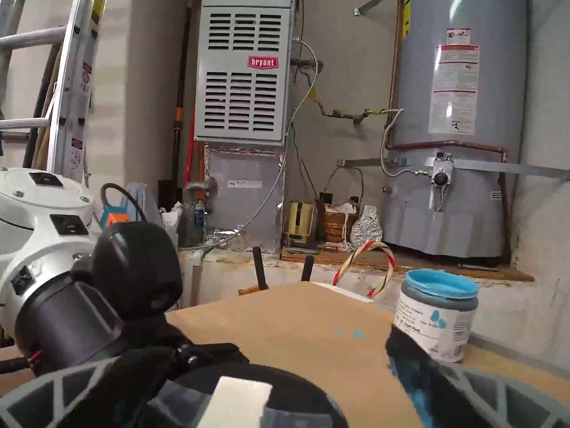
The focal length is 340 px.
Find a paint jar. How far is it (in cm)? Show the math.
Location: (439, 302)
Edges: (398, 303), (471, 324)
Size in the image = √((471 - 398)² + (324 - 303)²) = 76 px
Actual size ≈ 6.8 cm
Depth = focal length × actual size / size in the image = 340 × 6.8 / 76 = 30.4 cm
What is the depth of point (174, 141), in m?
1.718
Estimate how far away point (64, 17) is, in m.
1.132
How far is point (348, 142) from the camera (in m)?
1.951
